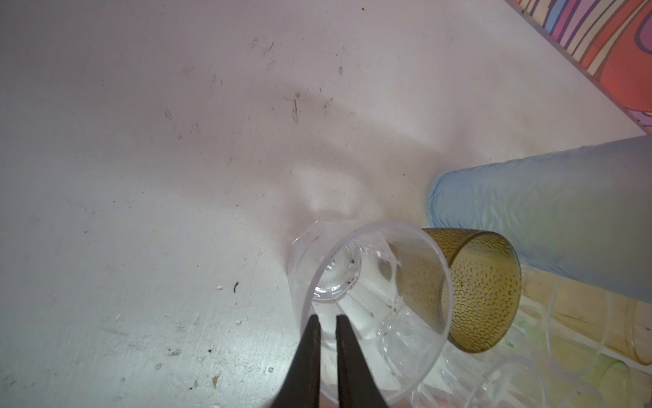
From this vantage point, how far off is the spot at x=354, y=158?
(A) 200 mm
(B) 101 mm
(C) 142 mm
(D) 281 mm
A
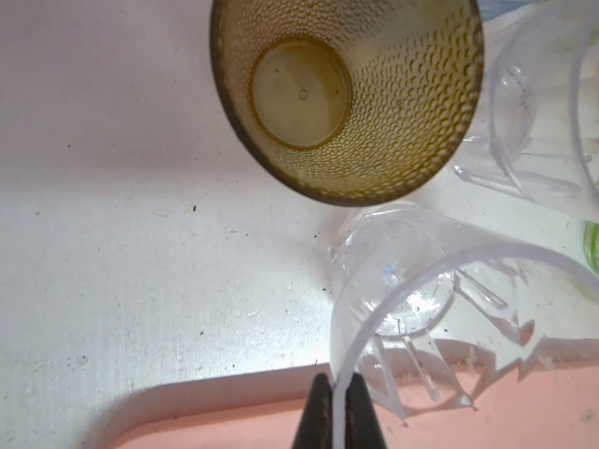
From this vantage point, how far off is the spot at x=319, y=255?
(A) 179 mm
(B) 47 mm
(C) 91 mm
A
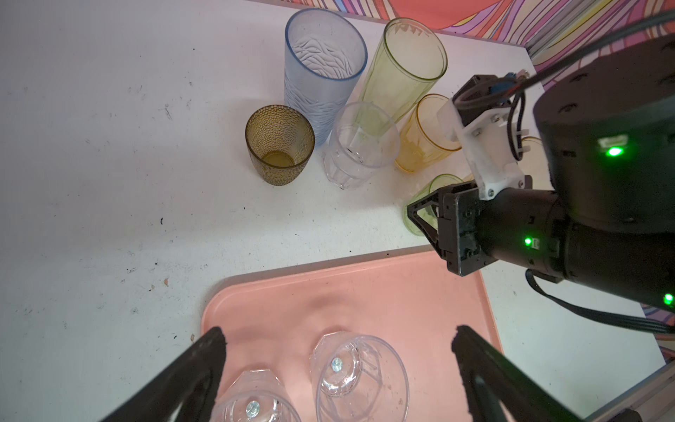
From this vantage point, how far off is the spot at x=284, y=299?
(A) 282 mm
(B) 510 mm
A
